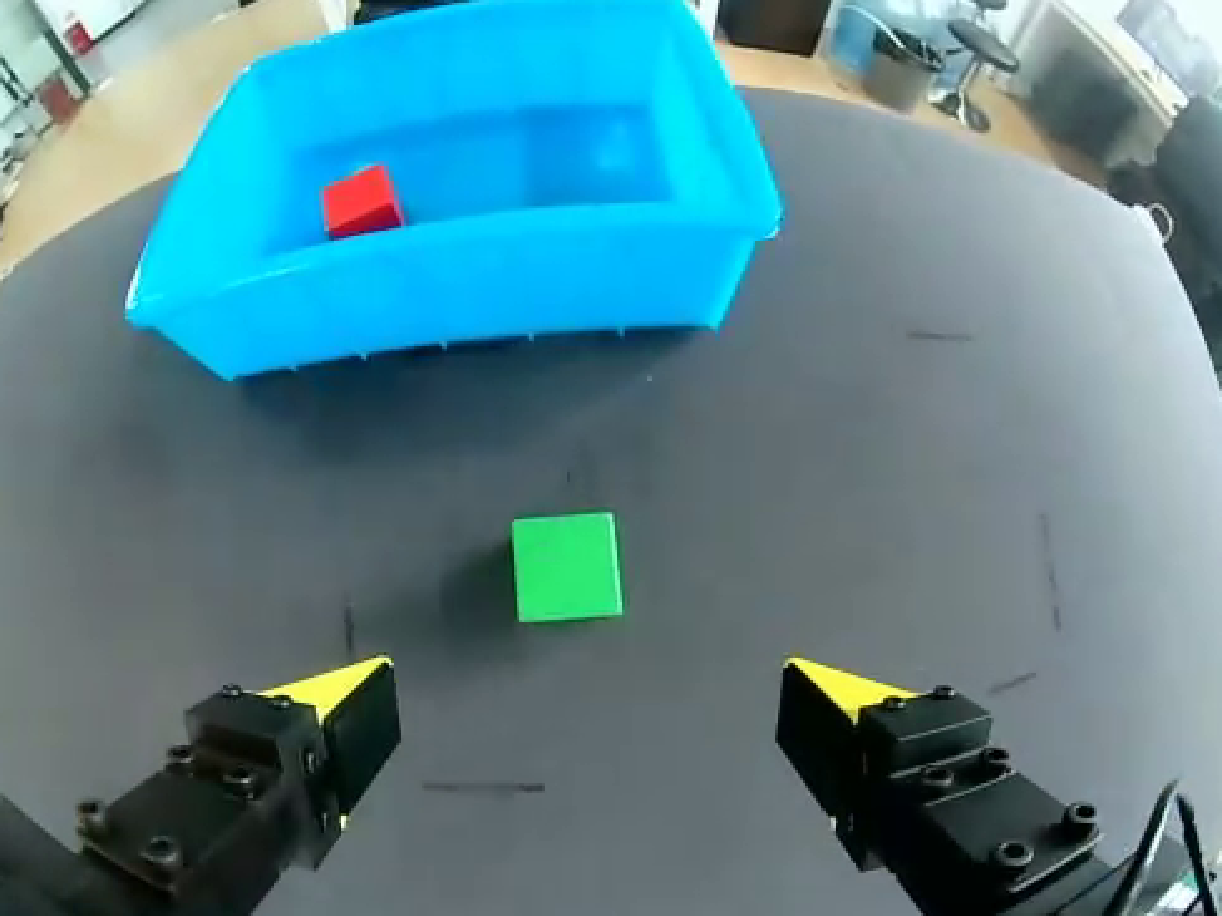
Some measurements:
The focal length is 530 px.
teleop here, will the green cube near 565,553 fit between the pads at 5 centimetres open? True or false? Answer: true
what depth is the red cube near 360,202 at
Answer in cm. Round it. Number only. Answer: 18
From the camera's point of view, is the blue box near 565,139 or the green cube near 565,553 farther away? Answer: blue box
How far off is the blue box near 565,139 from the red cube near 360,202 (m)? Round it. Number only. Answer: 0.11
